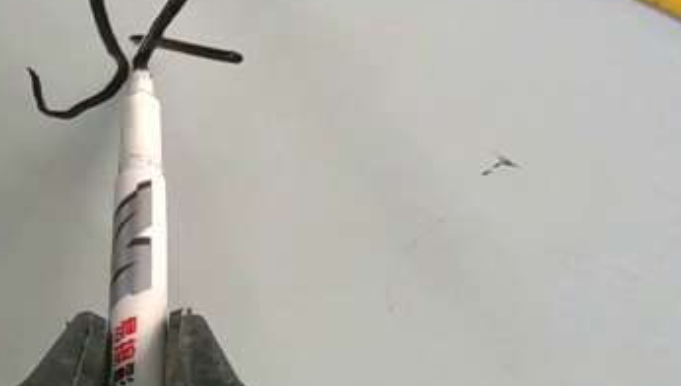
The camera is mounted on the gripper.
### Which is the more faraway one, the white marker at 132,243 or the board at 526,144?
The board

### Report the depth value at the surface at 270,217.
21 centimeters

### What's the camera depth reading for the surface at 168,178?
20 centimeters

### Find the depth of the surface at 487,298.
23 centimeters

### Calculate the distance from the surface at 343,144 to the white marker at 132,243.
6 centimeters

### Depth estimate for the surface at 193,280, please.
22 centimeters

### Work out how far the surface at 343,144 is from the camera's viewpoint.
20 centimeters

### Need depth of the surface at 563,142 from the camera.
20 centimeters

